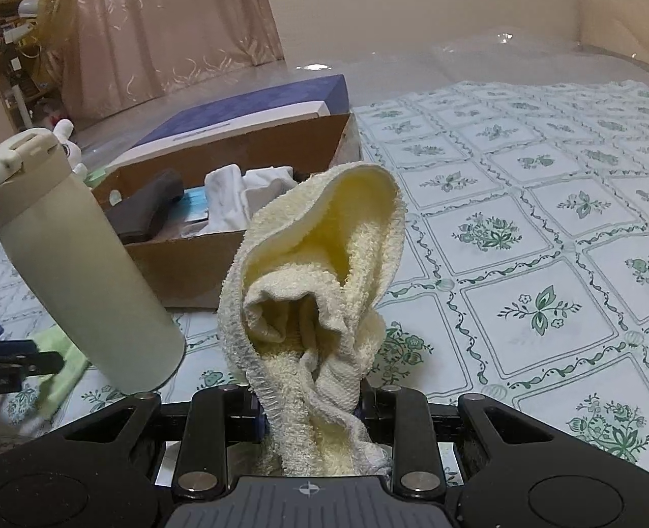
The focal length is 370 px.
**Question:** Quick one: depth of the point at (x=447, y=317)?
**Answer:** ~22.1 cm

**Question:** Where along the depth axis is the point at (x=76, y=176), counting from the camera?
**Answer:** ~18.3 cm

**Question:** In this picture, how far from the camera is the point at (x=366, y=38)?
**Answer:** ~116.3 cm

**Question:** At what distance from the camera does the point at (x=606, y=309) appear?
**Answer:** ~19.0 cm

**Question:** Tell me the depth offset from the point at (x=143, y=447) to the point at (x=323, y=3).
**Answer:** ~101.8 cm

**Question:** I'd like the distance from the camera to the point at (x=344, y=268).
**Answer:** ~11.9 cm

